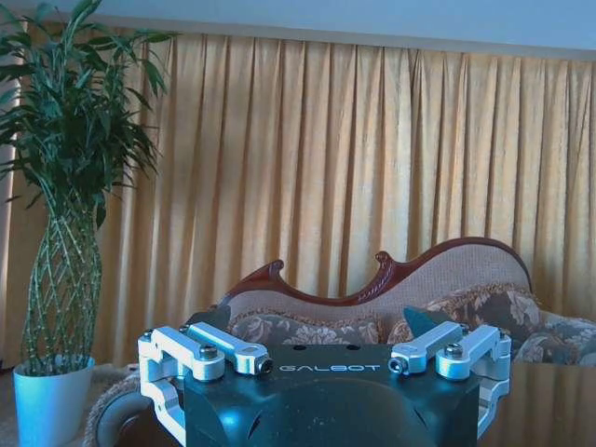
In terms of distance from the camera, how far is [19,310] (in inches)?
94.45

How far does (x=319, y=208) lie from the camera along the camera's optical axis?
2482 millimetres

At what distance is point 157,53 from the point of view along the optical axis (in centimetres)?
247.1

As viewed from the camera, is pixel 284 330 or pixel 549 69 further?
pixel 549 69

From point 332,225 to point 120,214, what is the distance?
143.0cm

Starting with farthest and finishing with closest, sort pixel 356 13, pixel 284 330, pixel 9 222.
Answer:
pixel 9 222, pixel 356 13, pixel 284 330

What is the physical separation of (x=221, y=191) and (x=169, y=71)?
887 mm

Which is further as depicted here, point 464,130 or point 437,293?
point 464,130

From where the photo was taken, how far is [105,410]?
1006mm

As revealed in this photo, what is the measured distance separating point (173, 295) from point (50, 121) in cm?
130.8

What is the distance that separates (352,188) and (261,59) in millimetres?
1080

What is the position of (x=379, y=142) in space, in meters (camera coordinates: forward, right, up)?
(2.490, 0.541, 0.578)

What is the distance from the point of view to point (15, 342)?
2381 mm

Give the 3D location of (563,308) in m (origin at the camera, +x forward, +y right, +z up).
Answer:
(2.499, 1.811, -0.553)

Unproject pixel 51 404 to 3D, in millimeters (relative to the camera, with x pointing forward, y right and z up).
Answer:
(1657, -1129, -804)

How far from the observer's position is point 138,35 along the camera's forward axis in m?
1.81

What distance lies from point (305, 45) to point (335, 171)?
0.89 m

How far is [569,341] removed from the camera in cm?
148.1

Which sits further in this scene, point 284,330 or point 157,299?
point 157,299

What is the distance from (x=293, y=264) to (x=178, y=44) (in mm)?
1687

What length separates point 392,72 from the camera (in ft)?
8.18

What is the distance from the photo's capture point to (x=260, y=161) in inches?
98.00

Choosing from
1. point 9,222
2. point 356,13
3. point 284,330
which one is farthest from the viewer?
point 9,222
